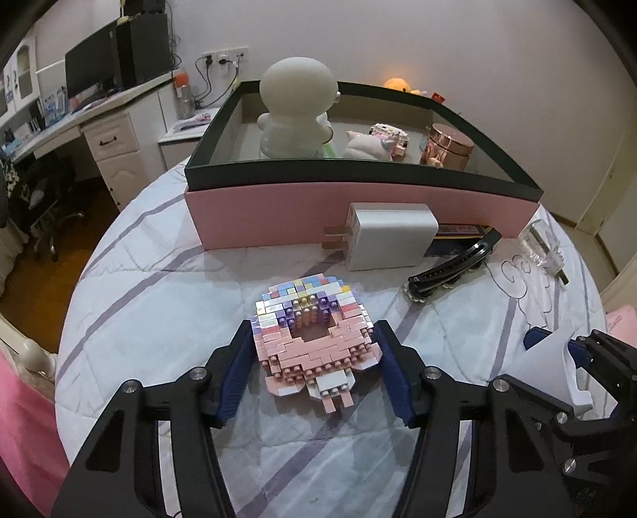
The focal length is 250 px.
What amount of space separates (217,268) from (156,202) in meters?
0.099

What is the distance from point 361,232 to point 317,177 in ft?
0.118

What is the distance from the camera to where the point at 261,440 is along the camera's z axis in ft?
0.274

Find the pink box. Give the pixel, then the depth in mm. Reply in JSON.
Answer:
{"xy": [358, 199], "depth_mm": 131}

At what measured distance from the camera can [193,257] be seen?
0.463ft

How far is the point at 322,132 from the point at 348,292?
0.101 meters

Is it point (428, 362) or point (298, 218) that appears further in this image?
point (298, 218)

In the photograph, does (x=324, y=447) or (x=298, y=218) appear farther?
(x=298, y=218)

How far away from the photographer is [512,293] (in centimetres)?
14.1

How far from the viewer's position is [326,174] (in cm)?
11.9

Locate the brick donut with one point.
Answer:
[310, 335]

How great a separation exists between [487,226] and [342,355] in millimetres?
162

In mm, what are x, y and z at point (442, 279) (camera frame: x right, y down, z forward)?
(76, 10, 129)

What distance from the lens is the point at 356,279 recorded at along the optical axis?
0.141 m

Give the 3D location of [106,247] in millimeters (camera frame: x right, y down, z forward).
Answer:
(-160, -11, 140)

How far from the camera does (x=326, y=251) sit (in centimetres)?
15.2

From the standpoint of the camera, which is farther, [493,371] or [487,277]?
[487,277]

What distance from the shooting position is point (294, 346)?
3.62 inches

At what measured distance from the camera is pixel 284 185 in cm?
12.0
